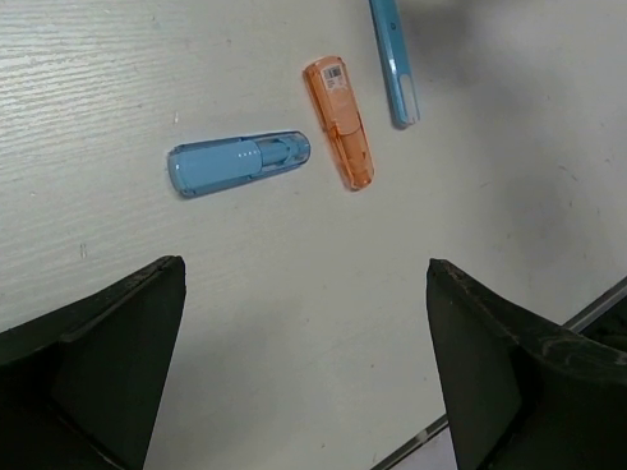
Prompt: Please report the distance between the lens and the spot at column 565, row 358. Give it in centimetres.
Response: 7.6 centimetres.

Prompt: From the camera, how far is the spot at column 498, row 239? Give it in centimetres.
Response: 41.6 centimetres.

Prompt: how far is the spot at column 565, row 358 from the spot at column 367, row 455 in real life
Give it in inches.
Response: 11.8 inches.

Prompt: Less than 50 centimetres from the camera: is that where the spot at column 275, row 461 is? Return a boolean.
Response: True

